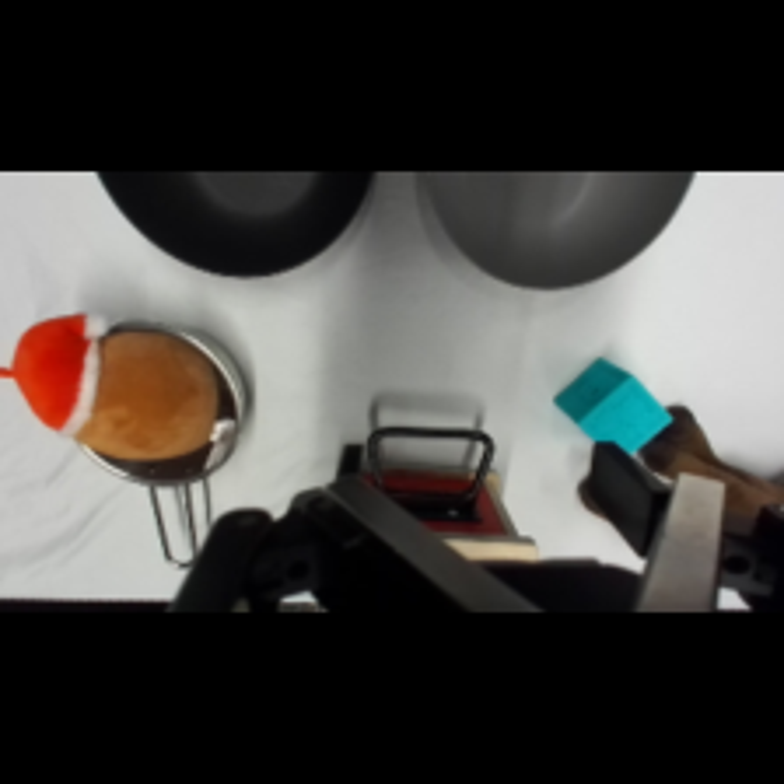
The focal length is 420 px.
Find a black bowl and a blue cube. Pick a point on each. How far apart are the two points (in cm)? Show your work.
Black bowl: pixel (236, 218), depth: about 32.0 cm
Blue cube: pixel (614, 404), depth: about 33.2 cm
Gap across the image: about 32.4 cm
Depth gap = 33.2 - 32.0 = 1.2 cm
Straight-line distance = sqrt(gap across the image^2 + depth gap^2) = sqrt(32.4^2 + 1.2^2) = 32.4 cm
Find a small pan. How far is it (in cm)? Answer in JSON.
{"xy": [183, 467], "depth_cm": 34.6}
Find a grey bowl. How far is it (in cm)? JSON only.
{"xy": [554, 225], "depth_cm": 33.3}
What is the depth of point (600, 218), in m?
0.322
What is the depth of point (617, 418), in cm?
33.7
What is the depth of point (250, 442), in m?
0.385
